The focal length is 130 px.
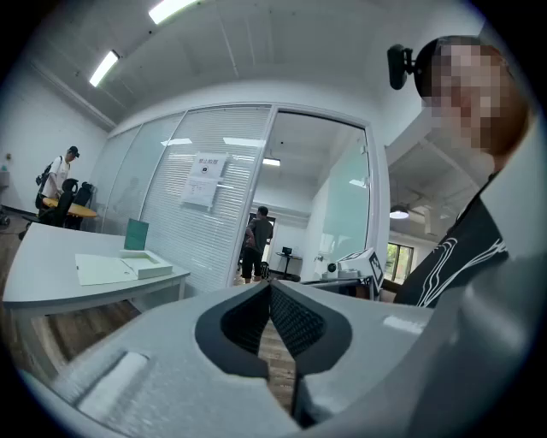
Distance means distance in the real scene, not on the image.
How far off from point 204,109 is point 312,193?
3.433 meters

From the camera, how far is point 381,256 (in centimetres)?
75.0

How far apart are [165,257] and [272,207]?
10.572 ft

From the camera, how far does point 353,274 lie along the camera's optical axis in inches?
7.10

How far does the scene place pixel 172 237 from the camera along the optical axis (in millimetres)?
937

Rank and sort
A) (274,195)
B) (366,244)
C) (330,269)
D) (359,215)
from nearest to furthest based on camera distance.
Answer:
(330,269), (366,244), (359,215), (274,195)

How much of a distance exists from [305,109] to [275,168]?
10.102ft

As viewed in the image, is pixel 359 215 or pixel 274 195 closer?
pixel 359 215

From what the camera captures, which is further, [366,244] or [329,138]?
[329,138]

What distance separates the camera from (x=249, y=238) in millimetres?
2211

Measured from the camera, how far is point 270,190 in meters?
3.988

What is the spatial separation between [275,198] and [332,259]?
2.890m

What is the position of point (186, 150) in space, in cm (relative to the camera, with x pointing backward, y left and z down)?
(-105.6, 86.1, -68.3)

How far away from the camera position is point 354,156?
4.129ft

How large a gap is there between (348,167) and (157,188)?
2.133 metres

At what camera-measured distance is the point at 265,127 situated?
40.55 inches

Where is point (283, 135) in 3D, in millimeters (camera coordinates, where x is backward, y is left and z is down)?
(-2848, -247, -2042)

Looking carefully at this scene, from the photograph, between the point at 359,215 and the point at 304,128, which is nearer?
the point at 359,215

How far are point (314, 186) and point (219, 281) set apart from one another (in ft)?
12.361

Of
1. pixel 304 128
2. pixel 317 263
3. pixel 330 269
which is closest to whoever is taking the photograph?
pixel 330 269

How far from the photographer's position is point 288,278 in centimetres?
336.5

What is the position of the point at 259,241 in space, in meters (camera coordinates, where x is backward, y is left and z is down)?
(-2.249, 0.245, 0.409)

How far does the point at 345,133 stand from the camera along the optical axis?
69.78 inches
